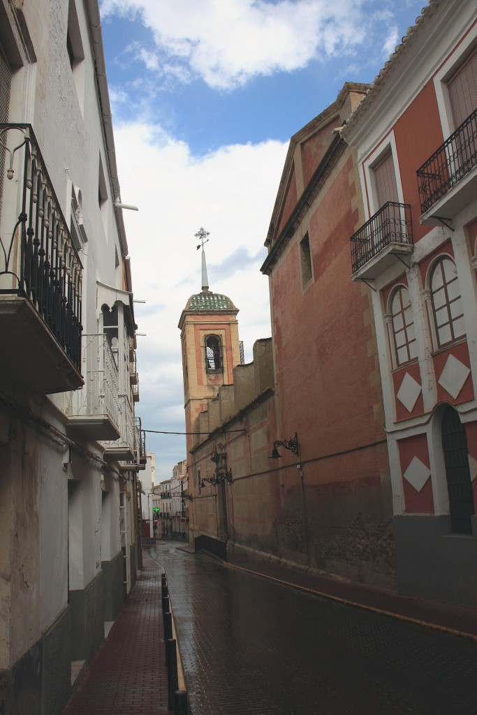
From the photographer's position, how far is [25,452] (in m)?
4.82

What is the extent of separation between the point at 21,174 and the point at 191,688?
5717 mm

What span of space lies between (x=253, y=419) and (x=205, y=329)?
801 inches

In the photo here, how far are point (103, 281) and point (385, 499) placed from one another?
7240mm

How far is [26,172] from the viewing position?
154 inches

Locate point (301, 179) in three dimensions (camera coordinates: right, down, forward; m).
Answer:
(1.90, -5.37, 18.47)

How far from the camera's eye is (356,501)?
14.2 meters

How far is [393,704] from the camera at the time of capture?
5.76 meters

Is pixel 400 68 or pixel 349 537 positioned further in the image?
pixel 349 537

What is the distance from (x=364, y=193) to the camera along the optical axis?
13.8 meters

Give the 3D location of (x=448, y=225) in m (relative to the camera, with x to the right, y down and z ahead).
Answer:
(3.46, -2.17, 10.09)

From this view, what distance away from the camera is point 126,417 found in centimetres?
1134

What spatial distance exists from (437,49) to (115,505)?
10759 millimetres

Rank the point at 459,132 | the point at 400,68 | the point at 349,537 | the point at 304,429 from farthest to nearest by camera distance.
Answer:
the point at 304,429 → the point at 349,537 → the point at 400,68 → the point at 459,132

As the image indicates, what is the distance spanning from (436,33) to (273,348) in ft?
41.2

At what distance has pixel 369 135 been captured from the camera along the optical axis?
13484 mm

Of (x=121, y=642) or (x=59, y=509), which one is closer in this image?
(x=59, y=509)

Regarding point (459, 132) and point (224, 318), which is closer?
point (459, 132)

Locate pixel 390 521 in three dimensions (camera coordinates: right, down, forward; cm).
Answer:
(309, 335, 1246)

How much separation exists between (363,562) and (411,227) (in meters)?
7.38

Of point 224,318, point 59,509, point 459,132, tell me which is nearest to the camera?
point 59,509

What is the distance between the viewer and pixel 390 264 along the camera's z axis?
1203cm

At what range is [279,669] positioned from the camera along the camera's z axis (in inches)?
286
